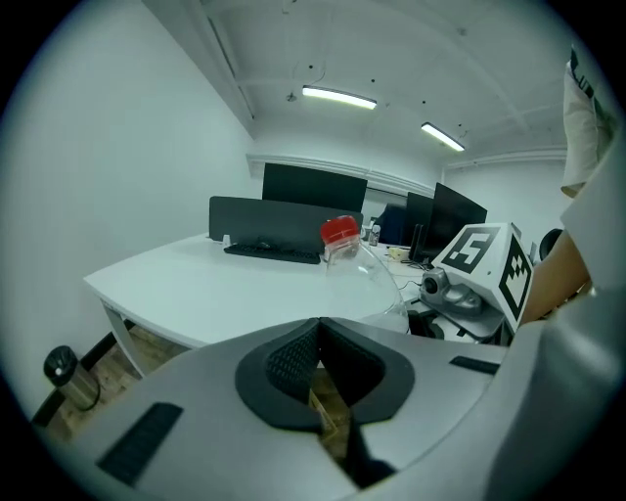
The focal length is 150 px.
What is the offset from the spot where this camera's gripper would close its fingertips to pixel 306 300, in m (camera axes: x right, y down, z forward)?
(-0.031, 0.084, 0.269)

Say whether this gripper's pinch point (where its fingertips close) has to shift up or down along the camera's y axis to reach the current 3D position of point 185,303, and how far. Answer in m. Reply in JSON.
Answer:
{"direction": "down", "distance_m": 0.074}

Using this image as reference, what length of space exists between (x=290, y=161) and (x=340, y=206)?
2680 mm

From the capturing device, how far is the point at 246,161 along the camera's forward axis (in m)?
2.670

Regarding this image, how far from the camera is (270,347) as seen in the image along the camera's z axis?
0.216 ft

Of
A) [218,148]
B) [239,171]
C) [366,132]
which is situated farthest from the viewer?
[366,132]

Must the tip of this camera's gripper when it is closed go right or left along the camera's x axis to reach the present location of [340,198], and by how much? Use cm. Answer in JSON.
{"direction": "right", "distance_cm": 14.1}

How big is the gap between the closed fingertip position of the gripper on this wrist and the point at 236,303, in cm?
29.5

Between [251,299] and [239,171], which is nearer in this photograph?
[251,299]

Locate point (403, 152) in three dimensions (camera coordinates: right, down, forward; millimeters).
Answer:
(2180, -2401, 2983)

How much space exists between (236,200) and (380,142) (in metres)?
3.734

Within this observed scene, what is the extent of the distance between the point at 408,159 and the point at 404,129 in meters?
0.735

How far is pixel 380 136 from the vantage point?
284.5 centimetres

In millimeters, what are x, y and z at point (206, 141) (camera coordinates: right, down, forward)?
(-1365, -1355, 1376)

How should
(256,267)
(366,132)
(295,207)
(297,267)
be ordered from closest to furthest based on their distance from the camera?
1. (256,267)
2. (297,267)
3. (295,207)
4. (366,132)

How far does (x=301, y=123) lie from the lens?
8.797 feet

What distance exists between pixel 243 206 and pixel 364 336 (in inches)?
29.85

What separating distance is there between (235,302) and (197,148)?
6.483 ft

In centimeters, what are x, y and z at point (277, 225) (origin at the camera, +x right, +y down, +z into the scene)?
(-18.7, -11.5, 71.2)

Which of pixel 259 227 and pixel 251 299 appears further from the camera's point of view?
pixel 259 227

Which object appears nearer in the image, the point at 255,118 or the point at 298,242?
the point at 298,242

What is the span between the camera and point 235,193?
2.439m

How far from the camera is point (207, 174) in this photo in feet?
5.178

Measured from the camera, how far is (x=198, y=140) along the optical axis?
1218mm

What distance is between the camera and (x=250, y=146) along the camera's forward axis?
2.684 meters

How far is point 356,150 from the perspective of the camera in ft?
9.703

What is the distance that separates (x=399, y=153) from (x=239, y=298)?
428.3 centimetres
